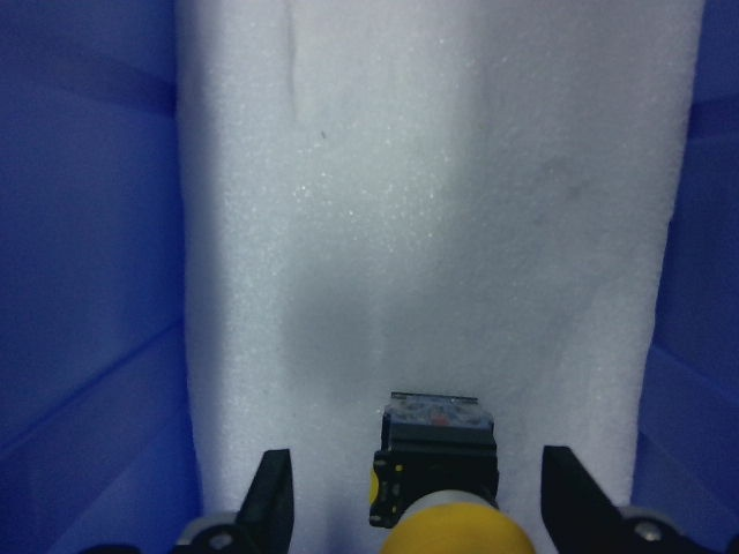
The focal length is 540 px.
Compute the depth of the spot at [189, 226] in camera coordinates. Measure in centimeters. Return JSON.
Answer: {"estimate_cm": 18.5}
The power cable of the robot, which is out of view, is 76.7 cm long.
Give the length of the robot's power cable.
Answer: 76.7 cm
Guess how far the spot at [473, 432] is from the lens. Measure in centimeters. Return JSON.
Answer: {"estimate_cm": 16.5}
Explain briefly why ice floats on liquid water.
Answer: Ice floats because it is less dense than liquid water.
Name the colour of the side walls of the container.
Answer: Blue
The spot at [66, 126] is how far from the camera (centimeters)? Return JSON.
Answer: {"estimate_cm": 12.7}
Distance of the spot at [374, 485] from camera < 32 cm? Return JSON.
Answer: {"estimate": true}
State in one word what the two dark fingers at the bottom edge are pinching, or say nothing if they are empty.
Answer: Nothing
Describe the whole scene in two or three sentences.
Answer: The camera looks down into a blue container lined with a white, foam-like sheet. A small, dark, boxy object with yellow details sits near the bottom of the view, partly hidden by a rounded yellow part. Two dark gripper fingers are spread apart on either side, and the rest of the white surface is mostly empty.
